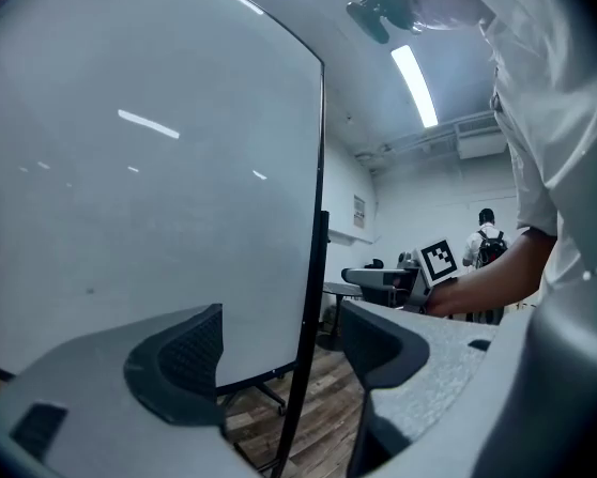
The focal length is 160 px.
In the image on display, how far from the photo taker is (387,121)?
2150 millimetres

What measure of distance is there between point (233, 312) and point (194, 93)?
0.32 metres

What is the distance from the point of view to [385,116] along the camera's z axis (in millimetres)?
2053

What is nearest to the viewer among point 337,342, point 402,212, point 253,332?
point 253,332

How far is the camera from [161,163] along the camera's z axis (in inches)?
5.31

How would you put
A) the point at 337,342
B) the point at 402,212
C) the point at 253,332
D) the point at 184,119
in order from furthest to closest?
1. the point at 402,212
2. the point at 337,342
3. the point at 253,332
4. the point at 184,119

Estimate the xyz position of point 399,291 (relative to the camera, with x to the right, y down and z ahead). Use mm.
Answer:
(166, 87, 241)

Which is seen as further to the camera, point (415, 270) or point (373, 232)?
point (373, 232)

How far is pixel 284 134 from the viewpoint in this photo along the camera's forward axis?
0.867ft

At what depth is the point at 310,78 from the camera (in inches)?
12.85

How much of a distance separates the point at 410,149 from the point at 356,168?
1.05m

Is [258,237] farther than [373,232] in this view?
No

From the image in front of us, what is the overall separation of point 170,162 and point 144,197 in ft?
0.17

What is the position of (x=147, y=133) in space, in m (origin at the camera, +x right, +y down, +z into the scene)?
(-0.173, -0.121, 0.117)

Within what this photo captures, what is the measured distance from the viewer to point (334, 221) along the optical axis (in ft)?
7.75

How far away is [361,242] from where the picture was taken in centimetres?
303.3

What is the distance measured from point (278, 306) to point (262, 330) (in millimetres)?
48

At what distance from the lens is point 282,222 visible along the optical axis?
0.27 metres

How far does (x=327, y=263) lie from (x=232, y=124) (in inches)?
91.10

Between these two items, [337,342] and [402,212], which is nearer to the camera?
[337,342]

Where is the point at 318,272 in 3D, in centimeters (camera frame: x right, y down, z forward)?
(4.0, 6.8, 32.7)

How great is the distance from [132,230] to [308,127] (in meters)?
0.37

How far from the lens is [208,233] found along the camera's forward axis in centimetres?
18.1
